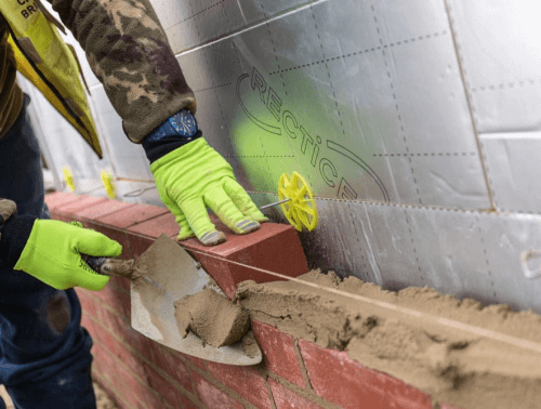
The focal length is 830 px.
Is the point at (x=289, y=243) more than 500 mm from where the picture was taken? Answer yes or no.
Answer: Yes
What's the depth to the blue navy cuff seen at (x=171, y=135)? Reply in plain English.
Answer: 1154 mm or so.
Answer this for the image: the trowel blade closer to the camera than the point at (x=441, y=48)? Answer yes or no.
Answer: No
